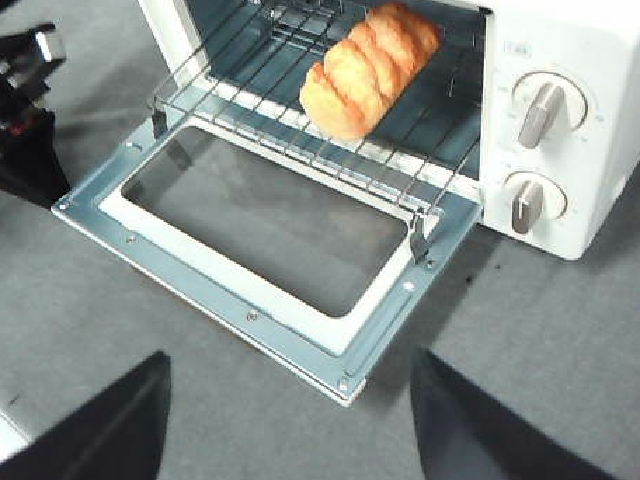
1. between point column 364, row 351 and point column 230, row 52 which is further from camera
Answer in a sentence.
Of the pair point column 364, row 351 and point column 230, row 52, the one farther out is point column 230, row 52.
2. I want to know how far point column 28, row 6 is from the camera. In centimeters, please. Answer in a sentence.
The z-distance from the camera to point column 28, row 6 is 74.9 cm.
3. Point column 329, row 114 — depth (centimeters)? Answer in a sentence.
Looking through the camera, point column 329, row 114 is about 41.3 cm away.
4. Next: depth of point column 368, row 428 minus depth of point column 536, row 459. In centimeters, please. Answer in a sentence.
Measured from the camera, point column 368, row 428 sits behind point column 536, row 459 by 31.7 cm.
